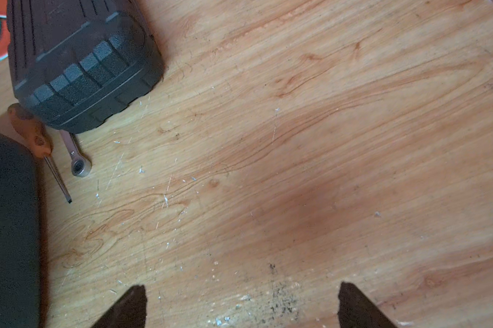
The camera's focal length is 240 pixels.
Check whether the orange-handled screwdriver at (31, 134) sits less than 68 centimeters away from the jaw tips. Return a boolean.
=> True
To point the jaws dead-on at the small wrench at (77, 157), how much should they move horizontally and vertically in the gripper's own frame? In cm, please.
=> 17.9 centimeters left and 2.8 centimeters down
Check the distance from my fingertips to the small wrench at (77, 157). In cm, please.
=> 24.9 centimeters
